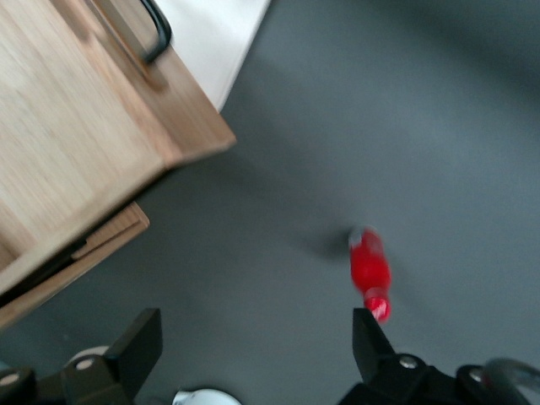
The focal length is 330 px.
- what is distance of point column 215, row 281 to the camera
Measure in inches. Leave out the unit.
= 23.9
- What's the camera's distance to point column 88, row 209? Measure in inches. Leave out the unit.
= 10.7
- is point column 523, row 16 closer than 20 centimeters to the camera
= No
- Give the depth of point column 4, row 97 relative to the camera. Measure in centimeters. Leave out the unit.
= 33.1
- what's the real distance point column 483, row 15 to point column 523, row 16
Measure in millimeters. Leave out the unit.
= 46
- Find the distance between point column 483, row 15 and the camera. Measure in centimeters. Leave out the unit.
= 41.5
